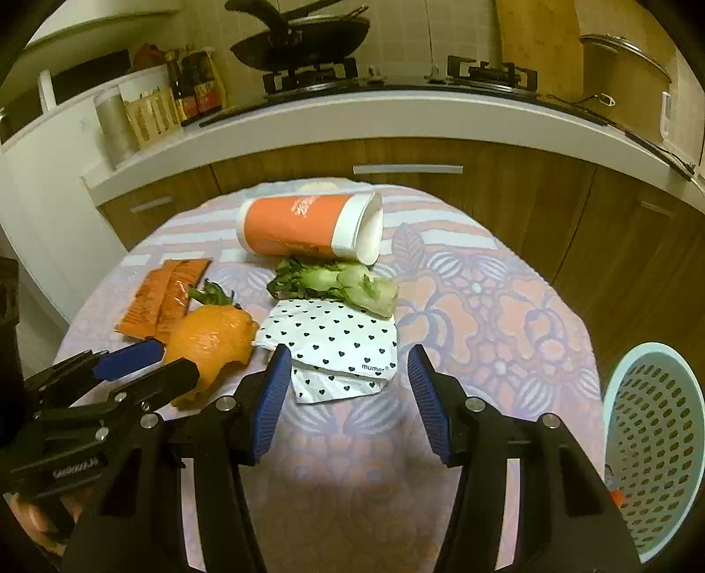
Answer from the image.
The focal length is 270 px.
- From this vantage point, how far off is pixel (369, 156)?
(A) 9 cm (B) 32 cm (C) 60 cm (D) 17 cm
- (B)
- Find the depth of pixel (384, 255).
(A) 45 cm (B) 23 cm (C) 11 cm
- (B)
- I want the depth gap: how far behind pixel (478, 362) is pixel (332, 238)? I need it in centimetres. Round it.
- 3 cm
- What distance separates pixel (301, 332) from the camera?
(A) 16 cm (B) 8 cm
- (A)
